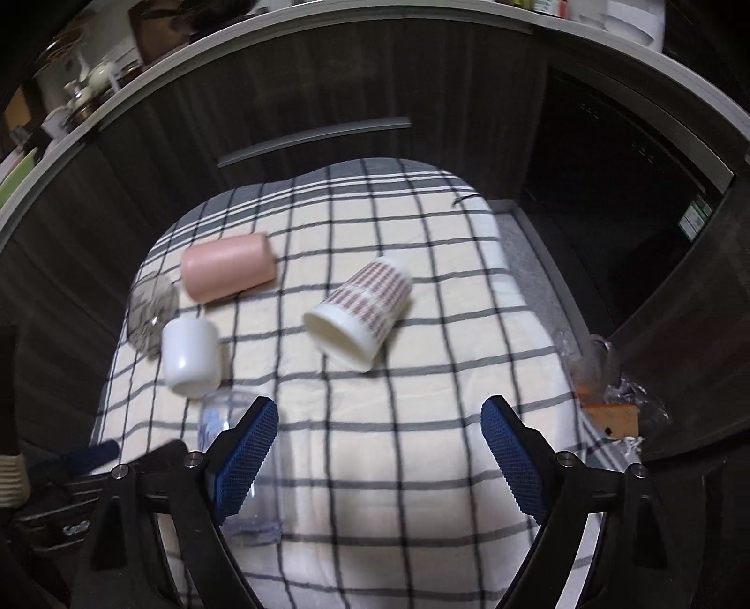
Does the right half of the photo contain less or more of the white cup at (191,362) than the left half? less
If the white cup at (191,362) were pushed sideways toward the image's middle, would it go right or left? right
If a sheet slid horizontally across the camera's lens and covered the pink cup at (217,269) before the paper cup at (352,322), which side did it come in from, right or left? left
